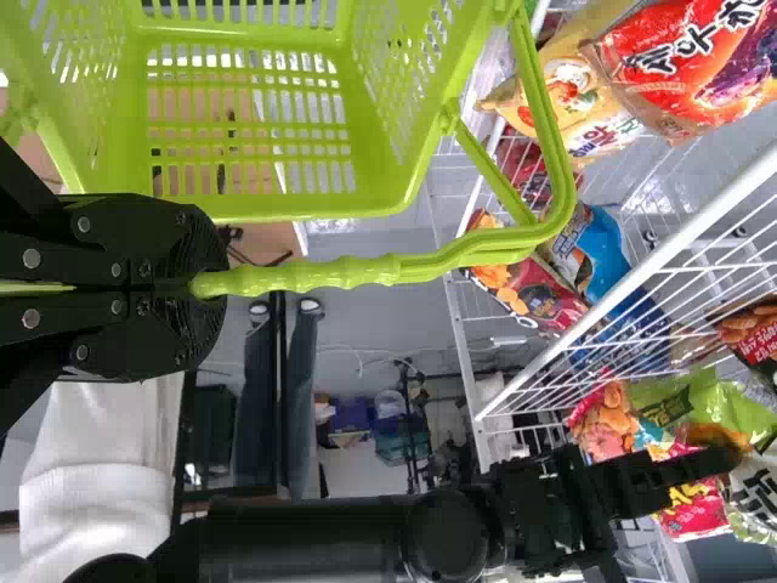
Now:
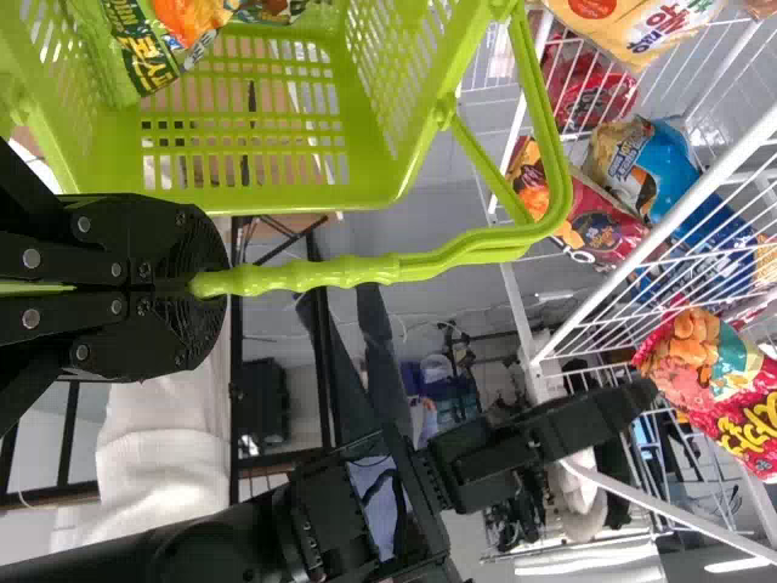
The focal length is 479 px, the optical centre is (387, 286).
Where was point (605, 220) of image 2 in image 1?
[547, 293]
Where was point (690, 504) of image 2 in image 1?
[626, 553]
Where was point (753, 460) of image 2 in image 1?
[666, 522]
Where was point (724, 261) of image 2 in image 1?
[647, 342]
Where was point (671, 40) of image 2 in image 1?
[604, 151]
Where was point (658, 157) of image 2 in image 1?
[595, 241]
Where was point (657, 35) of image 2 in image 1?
[592, 146]
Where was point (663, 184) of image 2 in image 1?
[598, 266]
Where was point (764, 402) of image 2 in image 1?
hidden
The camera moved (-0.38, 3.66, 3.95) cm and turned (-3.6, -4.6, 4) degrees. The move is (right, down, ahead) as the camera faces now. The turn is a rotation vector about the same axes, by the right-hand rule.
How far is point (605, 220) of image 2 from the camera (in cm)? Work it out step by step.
Match in image 1: (547, 293)
Lens distortion: small
Without the rotation = (547, 293) rotated by (3.6, 4.6, -4) degrees = (590, 250)
Disparity in y = 250 - 220 = 30 px
Pixels from centre = 250 - 286 = -36 px
Depth = (focal length · move down - pixels from centre · move ahead) / disparity = (479 · 3.66 - (-36) · 3.95) / 30 = (1753.14 - (-142.2)) / 30 = 1895.34 / 30 = 63.2 cm
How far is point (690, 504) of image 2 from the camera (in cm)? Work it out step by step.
Match in image 1: (626, 553)
Lens distortion: small
Without the rotation = (626, 553) rotated by (3.6, 4.6, -4) degrees = (685, 507)
Disparity in x = 685 - 690 = -5 px, too small to triangulate
Estimated depth ≈ 309.4 cm
